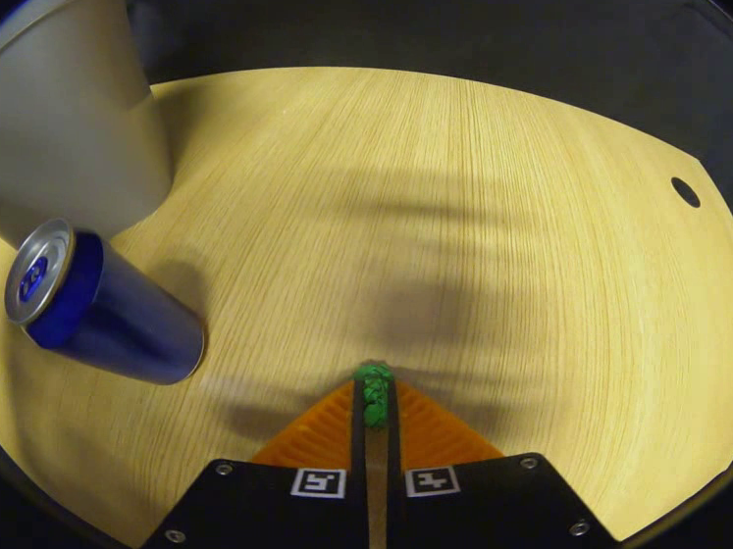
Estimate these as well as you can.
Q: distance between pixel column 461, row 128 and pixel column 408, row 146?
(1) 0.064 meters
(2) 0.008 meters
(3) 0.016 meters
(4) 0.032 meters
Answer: (1) 0.064 meters
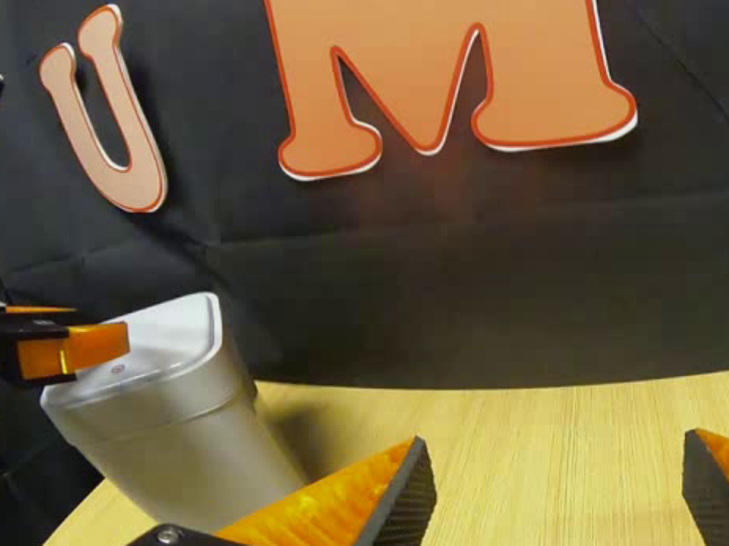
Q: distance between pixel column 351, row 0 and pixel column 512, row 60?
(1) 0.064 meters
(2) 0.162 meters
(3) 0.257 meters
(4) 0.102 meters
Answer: (2) 0.162 meters
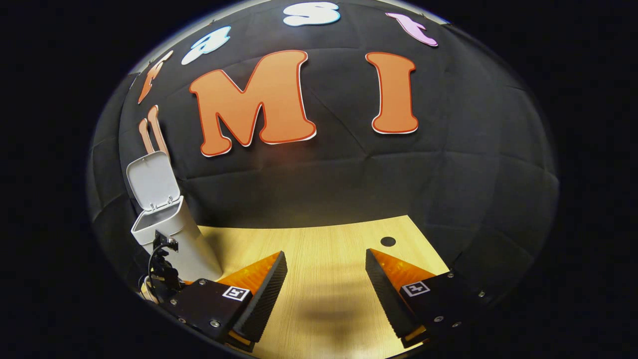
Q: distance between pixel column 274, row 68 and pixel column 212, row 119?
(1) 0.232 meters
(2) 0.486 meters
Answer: (1) 0.232 meters
